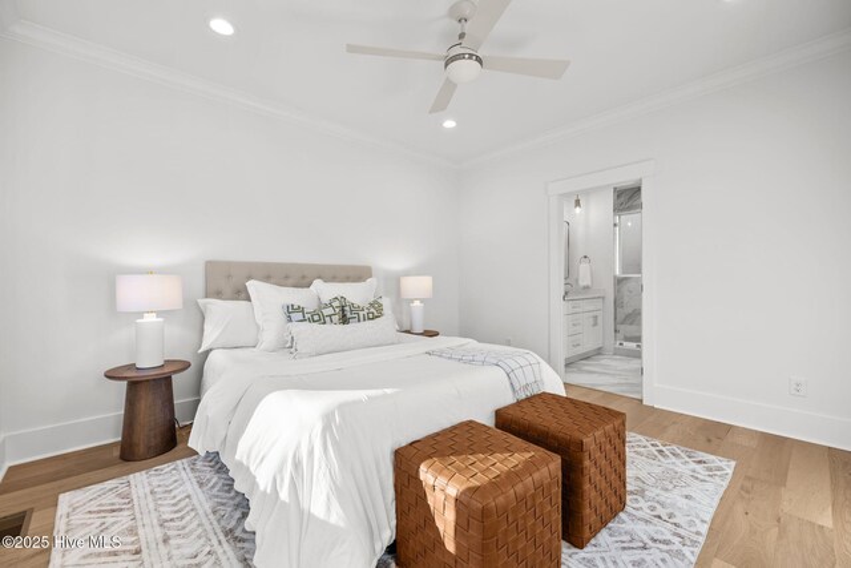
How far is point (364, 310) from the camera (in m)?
2.900
